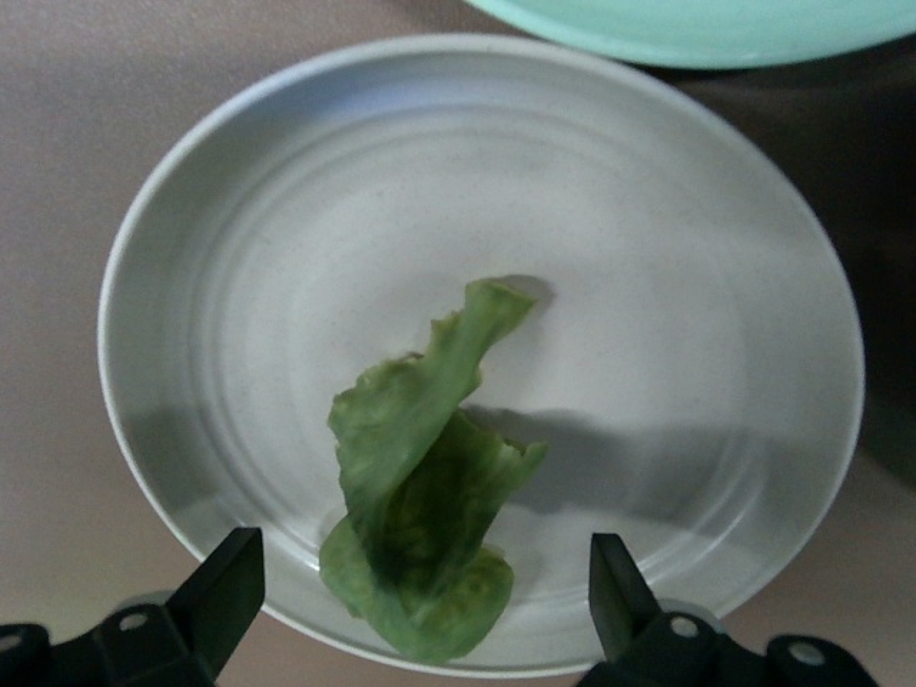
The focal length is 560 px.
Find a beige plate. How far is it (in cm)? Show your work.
Pixel: (687, 286)
Edge pixels: (99, 356), (862, 356)
Size in the image = 862 - 99 = 763 px
Actual size ~ 18.6 cm
Depth = focal length * actual size / size in the image = 560 * 18.6 / 763 = 13.7 cm
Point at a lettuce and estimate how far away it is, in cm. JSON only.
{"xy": [422, 537], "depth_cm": 14.6}
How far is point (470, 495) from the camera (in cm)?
14.4
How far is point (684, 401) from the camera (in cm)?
15.3
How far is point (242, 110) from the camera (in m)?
0.11
